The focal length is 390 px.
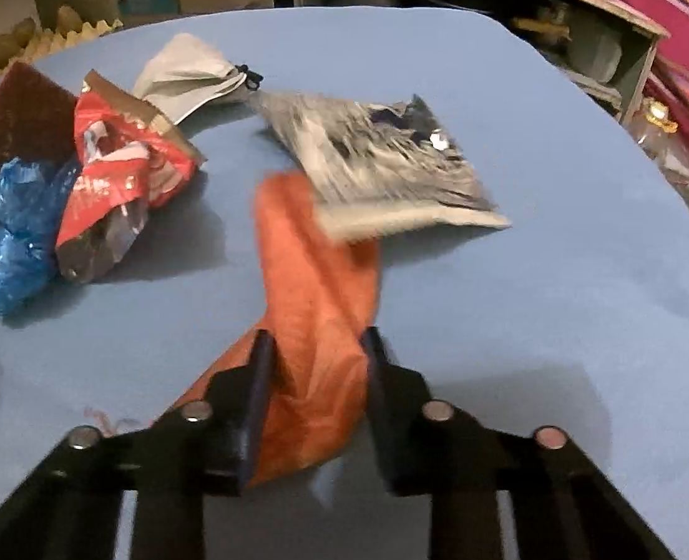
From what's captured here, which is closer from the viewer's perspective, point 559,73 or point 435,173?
point 435,173

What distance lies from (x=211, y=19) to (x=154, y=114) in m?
0.265

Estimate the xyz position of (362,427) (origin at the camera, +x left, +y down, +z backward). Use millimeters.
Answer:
(-6, 48, -118)

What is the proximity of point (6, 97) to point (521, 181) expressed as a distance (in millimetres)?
254

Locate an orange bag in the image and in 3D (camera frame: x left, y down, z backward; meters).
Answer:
[314, 317], at (0.009, 0.012, -0.124)

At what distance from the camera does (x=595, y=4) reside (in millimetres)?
438

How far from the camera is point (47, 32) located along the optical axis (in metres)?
0.529

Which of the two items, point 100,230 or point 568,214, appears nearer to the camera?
point 100,230

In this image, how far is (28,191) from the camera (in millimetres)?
108

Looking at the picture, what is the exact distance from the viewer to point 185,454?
63 mm

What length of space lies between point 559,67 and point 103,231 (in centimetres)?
87.3

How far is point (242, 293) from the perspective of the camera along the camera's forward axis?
14.6 centimetres

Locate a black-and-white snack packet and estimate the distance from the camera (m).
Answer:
(374, 165), 0.154 m

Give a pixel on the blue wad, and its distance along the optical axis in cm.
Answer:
(14, 235), 10.7 cm

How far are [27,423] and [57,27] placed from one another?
0.895m

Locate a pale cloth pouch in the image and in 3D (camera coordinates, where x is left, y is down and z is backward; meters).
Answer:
(189,75), at (0.096, -0.126, -0.201)

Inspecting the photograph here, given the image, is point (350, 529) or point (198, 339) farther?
point (198, 339)

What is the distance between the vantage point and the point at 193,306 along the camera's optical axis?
0.141 meters

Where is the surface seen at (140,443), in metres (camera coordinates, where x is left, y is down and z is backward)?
(0.040, 0.034, -0.064)

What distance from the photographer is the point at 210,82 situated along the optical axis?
0.203m

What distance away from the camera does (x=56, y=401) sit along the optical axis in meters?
0.112
